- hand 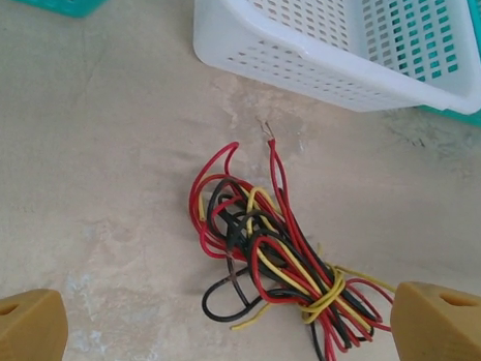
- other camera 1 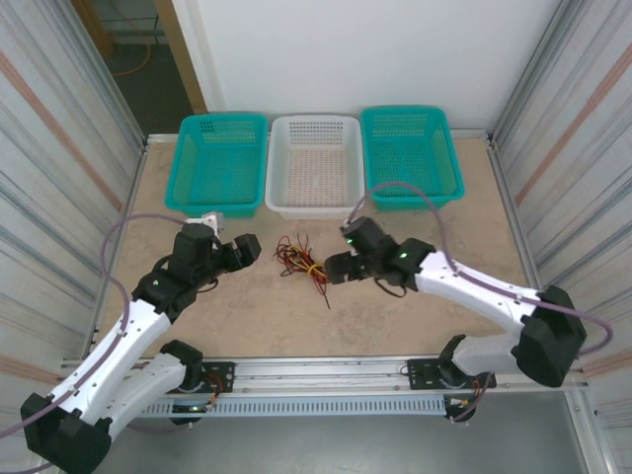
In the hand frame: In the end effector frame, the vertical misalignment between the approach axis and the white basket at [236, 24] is 3.8 centimeters up.
